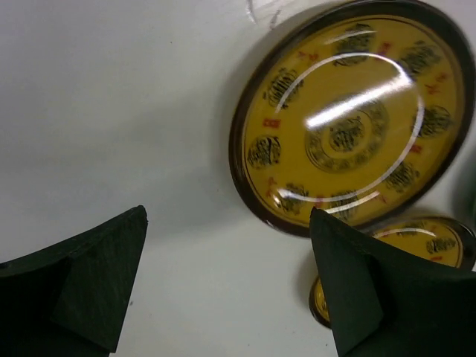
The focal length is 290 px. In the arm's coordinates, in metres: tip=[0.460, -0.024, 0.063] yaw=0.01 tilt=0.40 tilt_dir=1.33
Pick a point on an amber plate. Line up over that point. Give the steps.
Amber plate: at (439, 239)
Going straight down, the gripper lands at: (222, 177)
Offset right in the picture: about 0.179 m
Offset up in the picture: about -0.074 m
Picture right, in the arm's axes = (cos(yaw), sin(yaw)) = (cos(0.01), sin(0.01)) = (1.000, 0.010)
Picture up, in the arm's axes = (-sin(yaw), cos(yaw)) = (-0.010, 1.000)
Move = offset right * picture right + offset up * picture up = 0.179 * (1.000, 0.010) + (-0.074) * (-0.010, 1.000) = (0.180, -0.072) m
Target = tip + move = (0.460, -0.024) + (0.180, -0.072) = (0.640, -0.096) m
Length of the move = sqrt(0.180^2 + (-0.072)^2) = 0.194 m
Already lined up (within 0.02 m)? 0.194 >= 0.02, so no
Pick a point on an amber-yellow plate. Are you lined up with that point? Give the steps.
Amber-yellow plate: at (354, 114)
Going straight down, the gripper lands at: (222, 177)
Offset right in the picture: about 0.079 m
Offset up in the picture: about 0.038 m
Picture right, in the arm's axes = (cos(yaw), sin(yaw)) = (cos(0.01), sin(0.01)) = (1.000, 0.010)
Picture up, in the arm's axes = (-sin(yaw), cos(yaw)) = (-0.010, 1.000)
Move = offset right * picture right + offset up * picture up = 0.079 * (1.000, 0.010) + 0.038 * (-0.010, 1.000) = (0.079, 0.039) m
Target = tip + move = (0.460, -0.024) + (0.079, 0.039) = (0.539, 0.015) m
Length of the move = sqrt(0.079^2 + 0.039^2) = 0.088 m
Lined up (within 0.02 m)? 0.088 >= 0.02, so no
